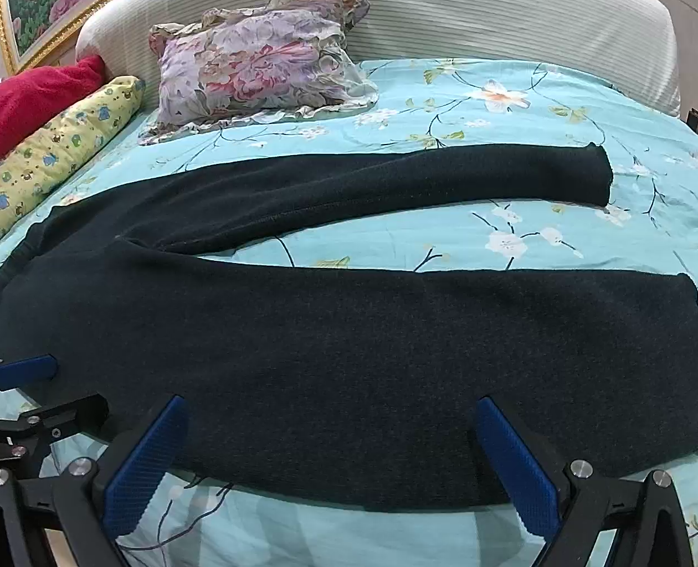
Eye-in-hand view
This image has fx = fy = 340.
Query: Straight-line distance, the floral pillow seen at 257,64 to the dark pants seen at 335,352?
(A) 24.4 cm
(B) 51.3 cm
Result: (B)
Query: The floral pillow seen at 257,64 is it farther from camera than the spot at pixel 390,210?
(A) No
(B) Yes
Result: (B)
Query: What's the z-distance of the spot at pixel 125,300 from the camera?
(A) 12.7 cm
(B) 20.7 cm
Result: (B)
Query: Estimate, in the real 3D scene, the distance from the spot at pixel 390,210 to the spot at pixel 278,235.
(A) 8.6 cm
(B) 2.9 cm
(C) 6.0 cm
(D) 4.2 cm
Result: (A)
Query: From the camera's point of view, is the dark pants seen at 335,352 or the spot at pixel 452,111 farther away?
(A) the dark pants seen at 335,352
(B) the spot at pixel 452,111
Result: (B)
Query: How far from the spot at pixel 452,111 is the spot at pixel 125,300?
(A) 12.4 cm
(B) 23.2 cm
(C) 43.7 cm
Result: (C)
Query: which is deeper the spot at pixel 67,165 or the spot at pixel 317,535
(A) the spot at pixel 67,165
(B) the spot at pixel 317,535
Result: (A)
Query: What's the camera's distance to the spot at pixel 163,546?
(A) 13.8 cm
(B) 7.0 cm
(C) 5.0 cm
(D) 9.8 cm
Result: (D)
